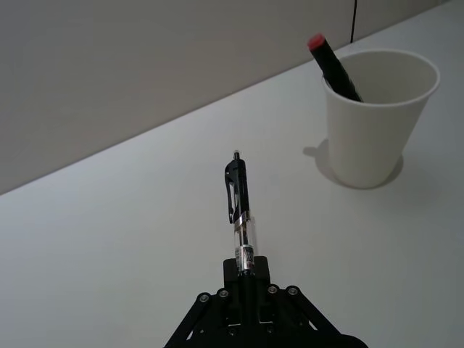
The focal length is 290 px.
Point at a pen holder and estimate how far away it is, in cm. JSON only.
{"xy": [378, 115], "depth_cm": 24.3}
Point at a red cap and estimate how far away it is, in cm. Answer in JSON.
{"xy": [316, 41], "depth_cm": 25.6}
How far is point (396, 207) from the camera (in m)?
0.297
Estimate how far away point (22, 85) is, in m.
0.342
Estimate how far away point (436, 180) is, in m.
0.309
